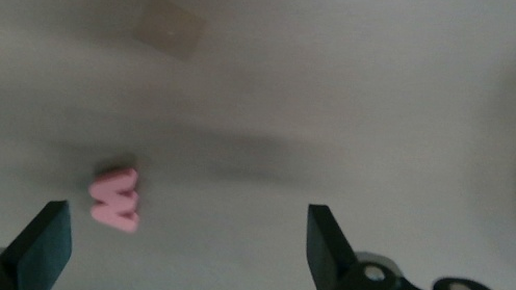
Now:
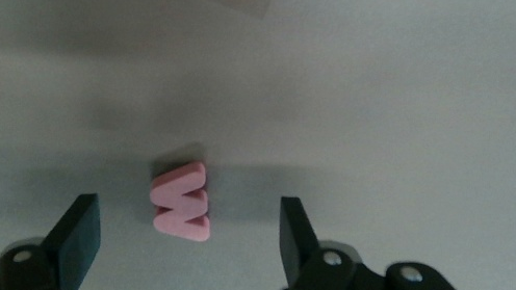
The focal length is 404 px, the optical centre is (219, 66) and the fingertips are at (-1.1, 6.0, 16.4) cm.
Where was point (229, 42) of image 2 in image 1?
[160, 76]
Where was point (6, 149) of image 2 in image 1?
out of view
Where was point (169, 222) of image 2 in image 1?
[104, 214]
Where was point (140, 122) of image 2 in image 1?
[90, 128]
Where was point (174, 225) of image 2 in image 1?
[108, 216]
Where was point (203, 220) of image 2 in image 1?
[132, 216]
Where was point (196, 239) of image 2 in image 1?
[126, 230]
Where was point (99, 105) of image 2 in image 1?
[59, 109]
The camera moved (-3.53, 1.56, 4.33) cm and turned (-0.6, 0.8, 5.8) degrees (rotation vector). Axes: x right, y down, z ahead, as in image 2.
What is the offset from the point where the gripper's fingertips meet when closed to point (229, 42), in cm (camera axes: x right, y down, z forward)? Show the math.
Match in image 1: (160, 76)
Lens distortion: small
Without the rotation = (160, 76) rotated by (0.6, -0.8, -5.8) degrees = (155, 78)
Shift in x = 155 − 229 = -74 px
Pixels from centre = 155 − 219 = -64 px
Depth = (focal length × move right − pixels from centre × move ahead) ÷ shift = (404 × (-3.53) − (-64) × 4.33) ÷ (-74) = (-1426.12 − (-277.12)) ÷ (-74) = -1149 ÷ (-74) = 15.5 cm
Right of the camera = (x − centre x) × depth ÷ focal length = (229 − 219) × 15.5 ÷ 404 = 0.4 cm
Down from the camera = (y − centre y) × depth ÷ focal length = (42 − 66) × 15.5 ÷ 404 = -0.9 cm
Offset = (right, down, depth) − fingertips = (0.4, -0.9, 15.5) − (-1.1, 6.0, 16.4) = (1.5, -6.9, -0.9) cm
Would closing now pinch that exact spot? no
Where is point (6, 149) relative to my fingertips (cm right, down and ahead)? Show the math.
Match in image 1: out of view, so can't triangulate
Depth by eye ≈ 16.8 cm
Right of the camera = (x − centre x) × depth ÷ focal length = (6 − 219) × 16.8 ÷ 404 = -8.9 cm
Down from the camera = (y − centre y) × depth ÷ focal length = (149 − 66) × 16.8 ÷ 404 = 3.5 cm
Offset = (right, down, depth) − fingertips = (-8.9, 3.5, 16.8) − (-1.1, 6.0, 16.4) = (-7.8, -2.5, 0.4) cm
Would closing now pinch that exact spot? no
